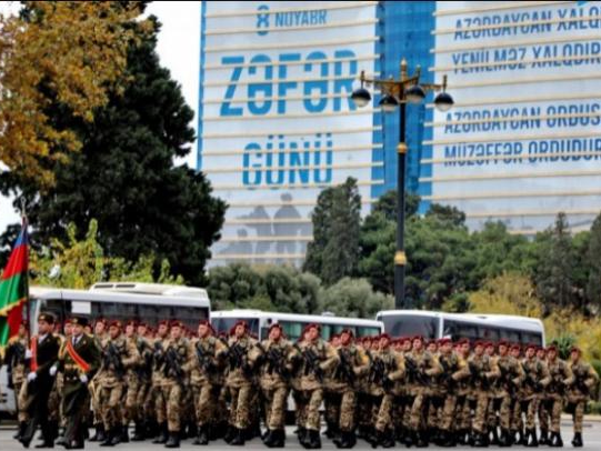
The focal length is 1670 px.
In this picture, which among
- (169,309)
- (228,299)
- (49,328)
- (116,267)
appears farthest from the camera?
(228,299)

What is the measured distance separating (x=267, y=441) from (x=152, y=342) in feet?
7.49

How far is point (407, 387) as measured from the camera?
2724 centimetres

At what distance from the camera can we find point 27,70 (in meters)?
25.6

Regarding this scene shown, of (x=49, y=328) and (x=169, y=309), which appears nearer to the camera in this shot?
(x=49, y=328)

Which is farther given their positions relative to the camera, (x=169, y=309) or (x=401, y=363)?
(x=169, y=309)

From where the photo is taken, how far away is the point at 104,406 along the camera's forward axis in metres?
24.9

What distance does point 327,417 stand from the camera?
26.1 m

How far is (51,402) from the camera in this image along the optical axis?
2474 cm

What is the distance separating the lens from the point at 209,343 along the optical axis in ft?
81.3

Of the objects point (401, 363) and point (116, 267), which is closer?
point (401, 363)

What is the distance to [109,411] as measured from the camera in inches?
976

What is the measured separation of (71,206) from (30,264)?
492 centimetres

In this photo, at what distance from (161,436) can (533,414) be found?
24.4 ft

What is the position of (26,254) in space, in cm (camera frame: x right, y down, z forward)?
(-380, 41, 2317)

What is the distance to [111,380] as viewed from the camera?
25.0m

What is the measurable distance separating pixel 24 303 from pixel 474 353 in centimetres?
952

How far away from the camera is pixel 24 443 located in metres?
22.6

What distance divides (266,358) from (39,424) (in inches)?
150

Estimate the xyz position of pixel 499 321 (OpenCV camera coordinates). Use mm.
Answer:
(5280, 2551, 44374)

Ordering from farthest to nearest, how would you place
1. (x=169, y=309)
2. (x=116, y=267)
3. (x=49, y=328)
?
(x=116, y=267)
(x=169, y=309)
(x=49, y=328)

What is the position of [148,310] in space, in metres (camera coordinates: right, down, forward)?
(-3.09, 1.72, 33.96)

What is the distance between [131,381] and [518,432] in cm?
941
